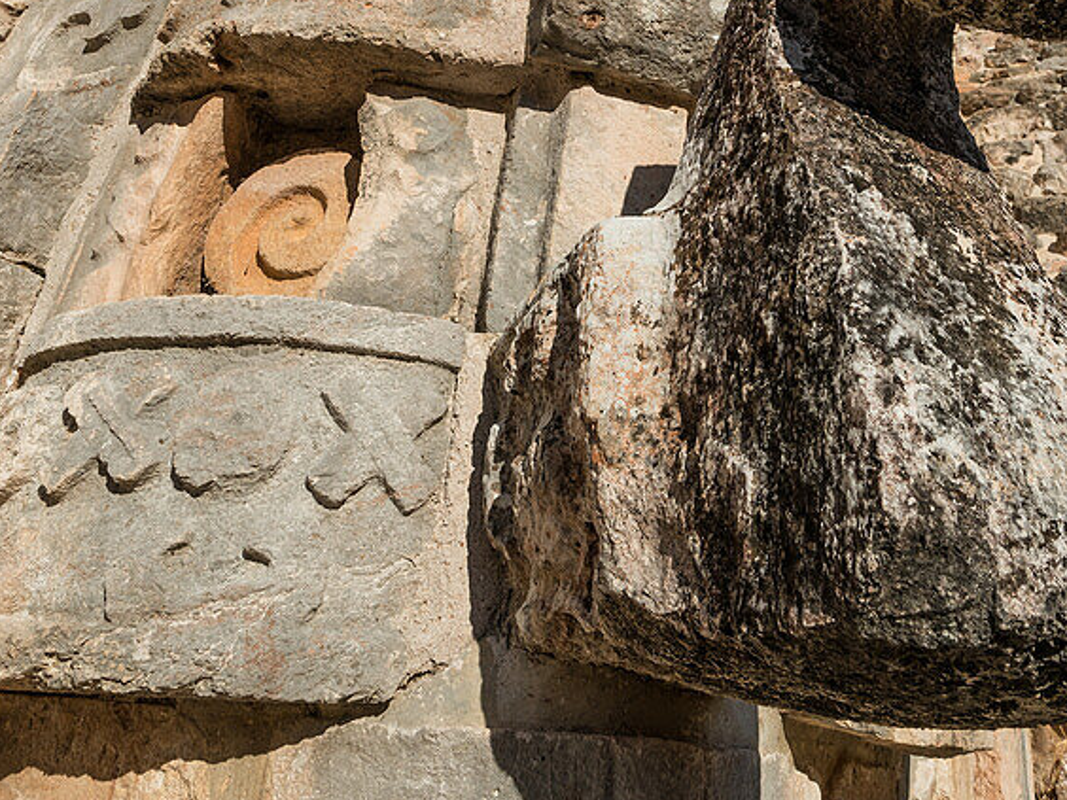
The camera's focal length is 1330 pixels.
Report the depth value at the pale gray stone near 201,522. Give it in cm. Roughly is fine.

90 cm

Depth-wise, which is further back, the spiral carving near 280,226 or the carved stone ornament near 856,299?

the spiral carving

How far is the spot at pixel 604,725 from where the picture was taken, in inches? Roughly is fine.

34 in

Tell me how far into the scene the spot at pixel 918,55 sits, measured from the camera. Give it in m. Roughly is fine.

0.87 m

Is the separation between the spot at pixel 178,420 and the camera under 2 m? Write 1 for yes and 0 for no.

1

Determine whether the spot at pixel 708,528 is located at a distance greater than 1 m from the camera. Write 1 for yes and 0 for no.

0

